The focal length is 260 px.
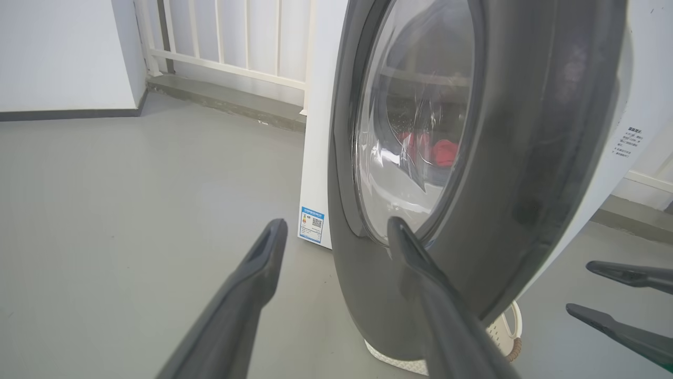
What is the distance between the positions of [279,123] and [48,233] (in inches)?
36.71

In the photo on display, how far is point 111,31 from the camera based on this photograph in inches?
40.64

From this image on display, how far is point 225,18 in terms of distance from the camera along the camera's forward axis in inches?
49.14

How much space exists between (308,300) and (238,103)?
1122 mm

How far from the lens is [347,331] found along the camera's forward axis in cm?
54.6

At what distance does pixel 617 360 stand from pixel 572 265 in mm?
340

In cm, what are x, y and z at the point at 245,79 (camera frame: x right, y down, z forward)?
(-51.1, -68.7, 142.4)

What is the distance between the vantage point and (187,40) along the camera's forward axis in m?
1.362

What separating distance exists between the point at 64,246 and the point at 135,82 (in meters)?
1.033

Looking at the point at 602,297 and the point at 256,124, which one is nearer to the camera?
the point at 602,297

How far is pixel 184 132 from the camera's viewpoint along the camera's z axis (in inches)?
42.99

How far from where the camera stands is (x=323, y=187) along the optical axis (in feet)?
2.015

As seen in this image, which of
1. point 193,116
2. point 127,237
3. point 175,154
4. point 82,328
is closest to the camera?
point 82,328

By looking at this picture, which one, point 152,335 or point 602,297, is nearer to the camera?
point 152,335

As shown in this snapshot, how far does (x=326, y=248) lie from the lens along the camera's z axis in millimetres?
717

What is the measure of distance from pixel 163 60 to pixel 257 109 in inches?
28.99

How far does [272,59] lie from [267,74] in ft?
0.245

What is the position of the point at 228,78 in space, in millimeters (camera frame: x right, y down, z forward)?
(-617, -706, 1448)

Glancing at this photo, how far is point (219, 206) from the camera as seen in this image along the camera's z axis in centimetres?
76.6

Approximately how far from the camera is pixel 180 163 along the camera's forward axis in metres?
0.901

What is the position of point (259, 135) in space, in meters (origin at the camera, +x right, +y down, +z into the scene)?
(-0.354, -0.310, 1.186)

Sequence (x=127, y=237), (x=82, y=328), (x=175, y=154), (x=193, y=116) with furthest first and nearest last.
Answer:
1. (x=193, y=116)
2. (x=175, y=154)
3. (x=127, y=237)
4. (x=82, y=328)

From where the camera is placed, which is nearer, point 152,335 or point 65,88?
point 152,335
